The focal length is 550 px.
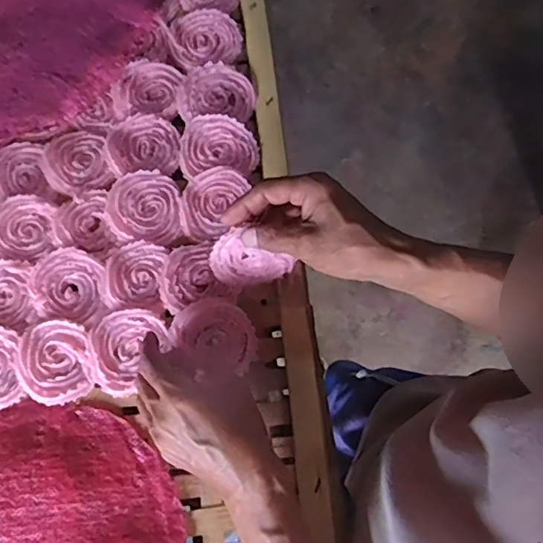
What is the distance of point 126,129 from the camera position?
21.86 inches

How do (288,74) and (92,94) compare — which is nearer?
(92,94)

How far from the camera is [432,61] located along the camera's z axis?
5.166ft

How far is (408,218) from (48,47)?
107.8 centimetres

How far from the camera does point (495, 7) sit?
156.8 centimetres

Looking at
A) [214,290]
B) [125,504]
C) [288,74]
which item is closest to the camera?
[125,504]

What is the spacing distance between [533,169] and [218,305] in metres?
1.281

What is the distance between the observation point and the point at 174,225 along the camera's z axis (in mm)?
531

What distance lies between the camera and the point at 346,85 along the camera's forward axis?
1.571m

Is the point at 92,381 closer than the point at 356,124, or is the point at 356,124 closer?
the point at 92,381

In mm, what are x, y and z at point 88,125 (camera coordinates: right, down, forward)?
(-189, -150, 561)

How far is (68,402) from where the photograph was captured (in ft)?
1.577

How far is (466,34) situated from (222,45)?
126.2 centimetres

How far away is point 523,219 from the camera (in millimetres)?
1436

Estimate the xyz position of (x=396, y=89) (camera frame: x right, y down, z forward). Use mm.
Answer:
(358, -522, 1566)

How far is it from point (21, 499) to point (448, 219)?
126.0 centimetres

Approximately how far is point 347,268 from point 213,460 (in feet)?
0.574

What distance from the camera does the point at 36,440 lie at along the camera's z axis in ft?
1.546

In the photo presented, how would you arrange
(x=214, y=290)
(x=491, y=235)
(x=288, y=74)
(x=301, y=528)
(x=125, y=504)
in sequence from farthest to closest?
(x=288, y=74), (x=491, y=235), (x=214, y=290), (x=125, y=504), (x=301, y=528)

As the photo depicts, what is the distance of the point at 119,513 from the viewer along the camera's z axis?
0.456 meters

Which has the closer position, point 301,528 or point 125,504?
point 301,528

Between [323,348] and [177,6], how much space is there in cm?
95.1

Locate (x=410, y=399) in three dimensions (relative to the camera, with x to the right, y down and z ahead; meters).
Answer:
(0.153, 0.140, 0.600)
